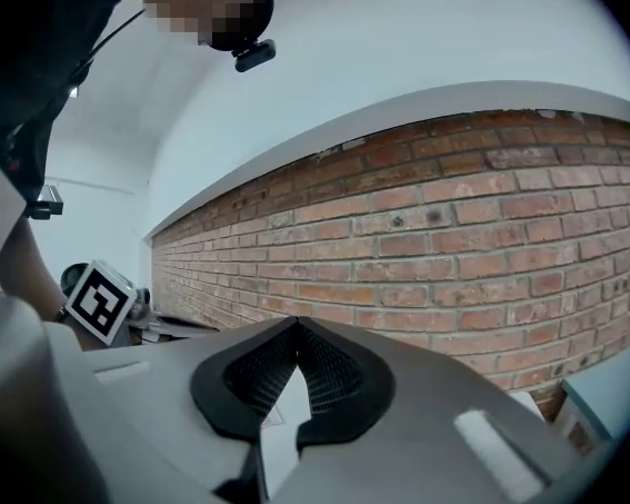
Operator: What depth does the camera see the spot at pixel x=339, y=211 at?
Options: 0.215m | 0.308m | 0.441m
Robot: 0.441m
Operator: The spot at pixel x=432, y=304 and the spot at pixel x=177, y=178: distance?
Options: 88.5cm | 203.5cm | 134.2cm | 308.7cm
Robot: 134.2cm
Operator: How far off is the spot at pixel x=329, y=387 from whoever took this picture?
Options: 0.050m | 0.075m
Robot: 0.075m
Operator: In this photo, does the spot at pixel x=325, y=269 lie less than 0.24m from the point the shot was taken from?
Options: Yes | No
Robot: No
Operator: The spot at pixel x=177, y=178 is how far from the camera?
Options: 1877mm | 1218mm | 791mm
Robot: 791mm
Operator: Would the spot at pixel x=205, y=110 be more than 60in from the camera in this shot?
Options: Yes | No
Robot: No
